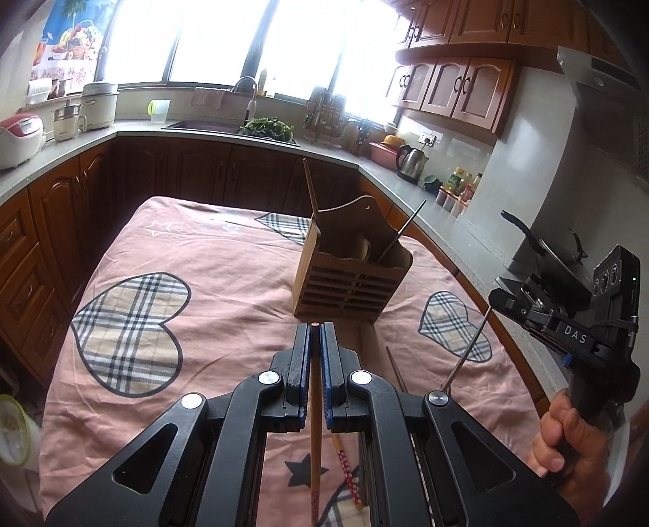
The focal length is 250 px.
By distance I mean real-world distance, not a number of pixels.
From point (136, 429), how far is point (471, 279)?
2.516 feet

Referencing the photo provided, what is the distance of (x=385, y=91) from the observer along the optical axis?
1536 mm

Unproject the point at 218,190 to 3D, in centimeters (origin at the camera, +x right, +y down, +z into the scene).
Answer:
(-52.0, -41.9, 128.3)

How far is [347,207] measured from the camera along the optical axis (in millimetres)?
347

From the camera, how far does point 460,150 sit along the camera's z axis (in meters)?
1.226

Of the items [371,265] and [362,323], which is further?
[362,323]

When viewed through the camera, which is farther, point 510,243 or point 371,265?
point 510,243

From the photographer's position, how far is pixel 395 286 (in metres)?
0.360

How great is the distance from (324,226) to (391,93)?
177.9 cm

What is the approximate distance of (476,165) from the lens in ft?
3.645

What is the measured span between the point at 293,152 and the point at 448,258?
3.105 ft

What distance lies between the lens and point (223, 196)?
131.0 centimetres

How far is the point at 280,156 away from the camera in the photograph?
48.63 inches

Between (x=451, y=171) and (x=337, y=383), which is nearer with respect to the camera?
(x=337, y=383)

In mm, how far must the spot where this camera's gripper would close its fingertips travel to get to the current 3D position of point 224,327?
218

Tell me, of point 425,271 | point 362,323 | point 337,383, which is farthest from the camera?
point 425,271

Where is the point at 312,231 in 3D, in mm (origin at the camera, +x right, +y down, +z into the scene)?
(0, -46, 334)

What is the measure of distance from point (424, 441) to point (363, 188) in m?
1.318

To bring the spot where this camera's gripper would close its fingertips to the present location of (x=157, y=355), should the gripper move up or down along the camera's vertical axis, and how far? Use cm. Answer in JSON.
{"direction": "down", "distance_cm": 7.0}

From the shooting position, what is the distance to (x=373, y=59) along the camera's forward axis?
150.7 cm

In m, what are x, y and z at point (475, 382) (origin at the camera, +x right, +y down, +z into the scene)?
(0.290, 0.208, 0.340)

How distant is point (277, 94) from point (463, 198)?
1.493m

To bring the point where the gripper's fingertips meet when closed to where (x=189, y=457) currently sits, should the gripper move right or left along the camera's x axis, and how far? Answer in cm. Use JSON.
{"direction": "left", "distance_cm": 3.0}

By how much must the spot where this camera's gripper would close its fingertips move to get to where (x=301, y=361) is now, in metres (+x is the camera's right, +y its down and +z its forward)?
(-0.003, -0.001, -0.046)

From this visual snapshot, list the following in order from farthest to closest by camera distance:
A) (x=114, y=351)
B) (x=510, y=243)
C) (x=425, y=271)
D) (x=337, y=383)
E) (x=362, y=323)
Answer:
1. (x=510, y=243)
2. (x=425, y=271)
3. (x=362, y=323)
4. (x=114, y=351)
5. (x=337, y=383)

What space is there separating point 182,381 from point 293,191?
4.172 ft

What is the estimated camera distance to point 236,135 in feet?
3.840
